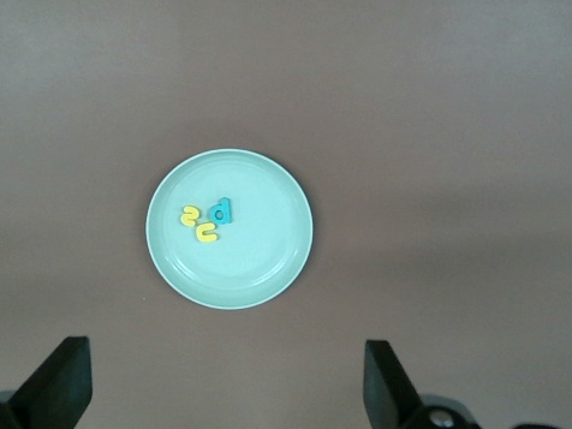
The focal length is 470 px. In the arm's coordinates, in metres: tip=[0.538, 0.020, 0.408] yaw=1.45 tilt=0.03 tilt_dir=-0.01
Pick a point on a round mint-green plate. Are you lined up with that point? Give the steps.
Round mint-green plate: at (257, 254)
Going straight down, the gripper lands at: (249, 182)
Offset right in the image: about 0.009 m
Offset up in the image: about -0.091 m
Image right, in the arm's axes = (cos(yaw), sin(yaw)) = (cos(1.45), sin(1.45)) = (0.121, 0.993)
Image up, in the arm's axes = (-sin(yaw), cos(yaw)) = (-0.993, 0.121)
Move = offset right * image right + offset up * image up = 0.009 * (0.121, 0.993) + (-0.091) * (-0.993, 0.121) = (0.091, -0.002) m
Target = tip + move = (0.538, 0.020) + (0.091, -0.002) = (0.629, 0.018) m
Distance to move = sqrt(0.091^2 + (-0.002)^2) = 0.091 m
Lined up (within 0.02 m)? 0.091 >= 0.02, so no
